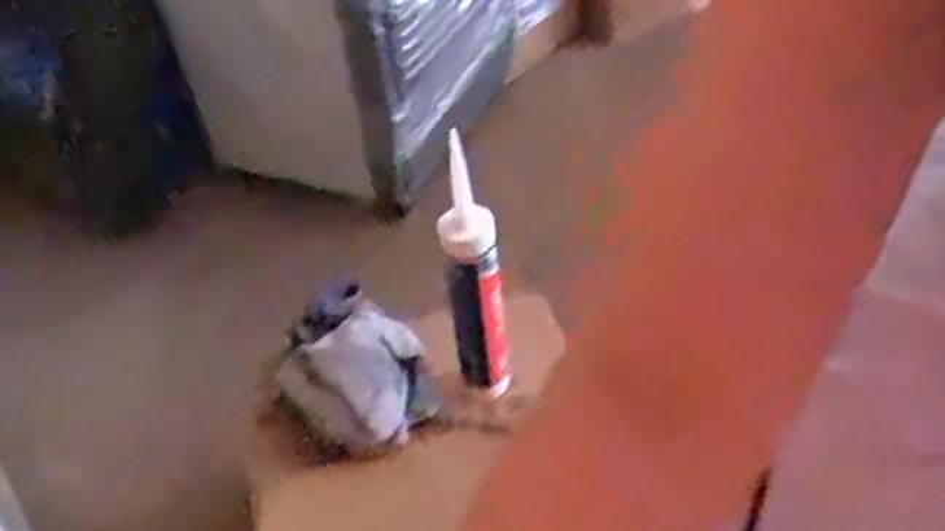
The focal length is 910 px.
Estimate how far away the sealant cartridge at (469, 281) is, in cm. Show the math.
Edge pixels: (457, 130), (483, 398)
Physical size ≈ 24.4 cm
Apparent size = √((483 - 457)² + (398 - 130)²) = 269 px
Distance from the camera = focal length × physical size / apparent size = 910 × 24.4 / 269 = 82.5 cm
